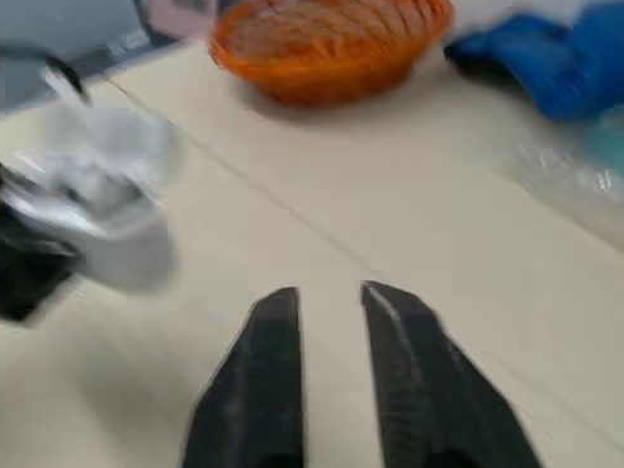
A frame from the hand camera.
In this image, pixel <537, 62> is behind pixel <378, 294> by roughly 41.9 cm.
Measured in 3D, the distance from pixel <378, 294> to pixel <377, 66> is 50.1 cm.
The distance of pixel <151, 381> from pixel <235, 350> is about 24.6 cm.
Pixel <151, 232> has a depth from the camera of 17.5 cm.
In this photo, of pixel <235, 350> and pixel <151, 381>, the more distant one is pixel <151, 381>.
